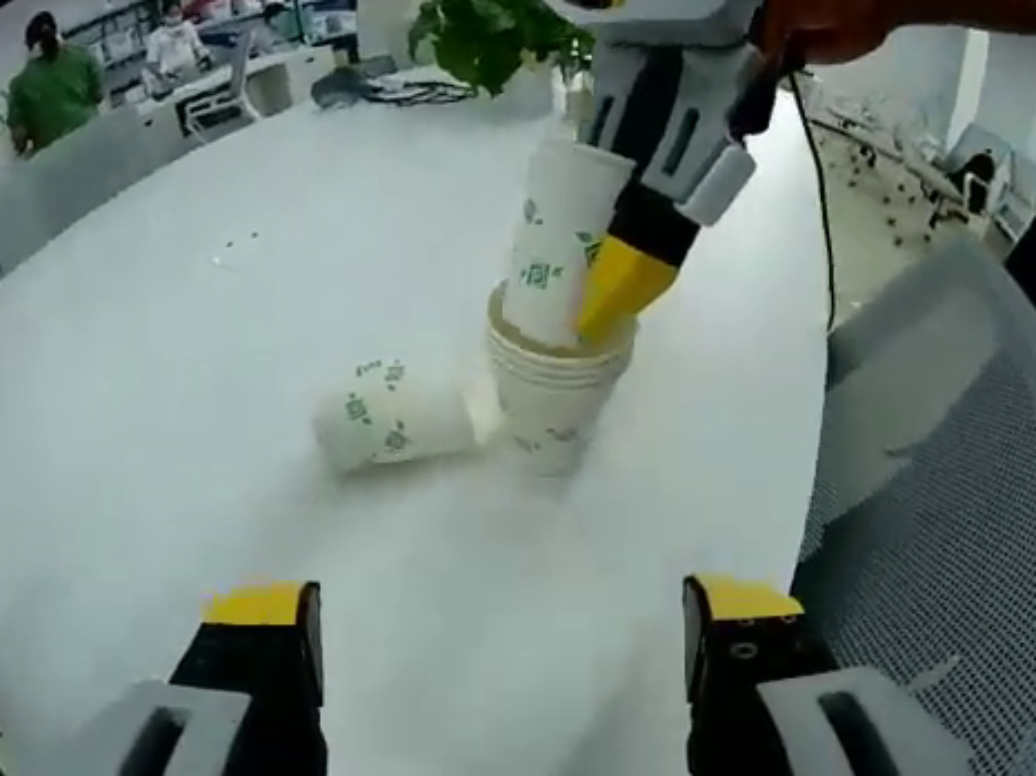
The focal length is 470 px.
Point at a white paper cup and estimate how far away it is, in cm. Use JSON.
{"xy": [392, 416], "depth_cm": 24.2}
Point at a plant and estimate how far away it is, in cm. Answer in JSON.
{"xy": [487, 23], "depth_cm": 62.2}
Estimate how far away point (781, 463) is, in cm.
26.8
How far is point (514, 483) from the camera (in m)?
0.267
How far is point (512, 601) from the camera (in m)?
0.216
